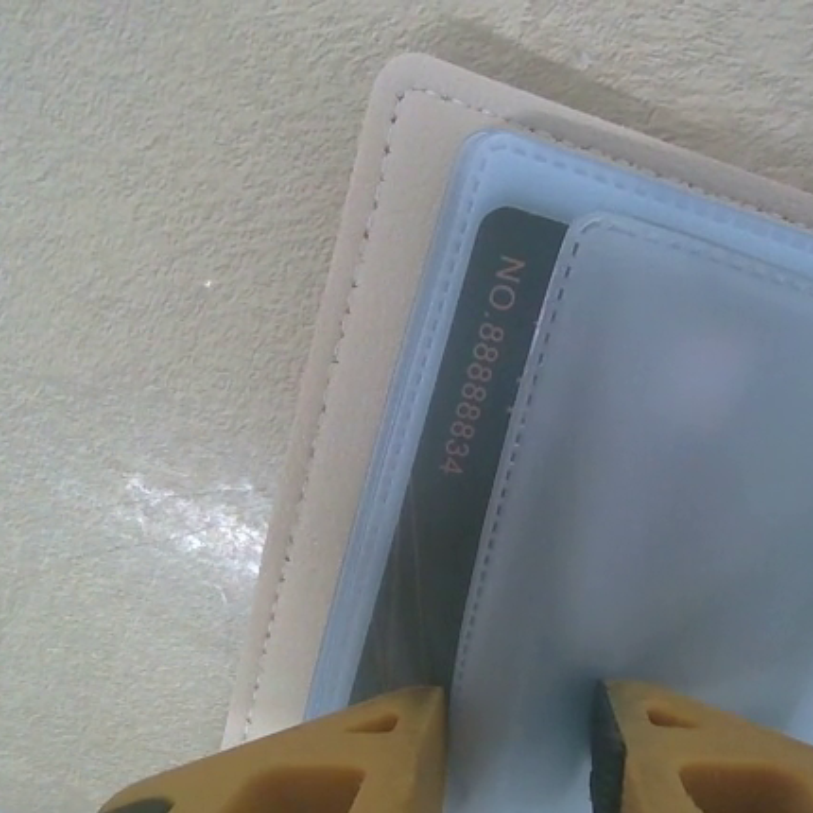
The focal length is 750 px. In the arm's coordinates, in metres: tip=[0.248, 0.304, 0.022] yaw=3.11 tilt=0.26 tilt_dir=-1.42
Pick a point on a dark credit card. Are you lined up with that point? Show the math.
Dark credit card: at (430, 511)
Spot straight below the gripper: (526, 699)
Error right in the image ≈ -0.013 m
Error up in the image ≈ 0.026 m
Image right, in the arm's axes = (cos(yaw), sin(yaw)) = (cos(3.11), sin(3.11)) = (-1.000, 0.032)
Image up, in the arm's axes = (-sin(yaw), cos(yaw)) = (-0.032, -1.000)
Move = error right · image right + error up · image up = -0.013 · (-1.000, 0.032) + 0.026 · (-0.032, -1.000) = (0.012, -0.026) m
New position = tip + move = (0.248, 0.304) + (0.012, -0.026) = (0.260, 0.278) m
Distance to move = √(0.012² + (-0.026)²) = 0.029 m
Lined up (within 0.02 m)? 0.029 ≥ 0.02, so no
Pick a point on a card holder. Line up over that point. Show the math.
Card holder: at (326, 435)
Spot straight below the gripper: (526, 699)
Error right in the image ≈ -0.026 m
Error up in the image ≈ 0.035 m
Image right, in the arm's axes = (cos(yaw), sin(yaw)) = (cos(3.11), sin(3.11)) = (-1.000, 0.032)
Image up, in the arm's axes = (-sin(yaw), cos(yaw)) = (-0.032, -1.000)
Move = error right · image right + error up · image up = -0.026 · (-1.000, 0.032) + 0.035 · (-0.032, -1.000) = (0.025, -0.036) m
New position = tip + move = (0.248, 0.304) + (0.025, -0.036) = (0.273, 0.268) m
Distance to move = √(0.025² + (-0.036)²) = 0.044 m
Lined up before moving (within 0.02 m)? 0.044 ≥ 0.02, so no
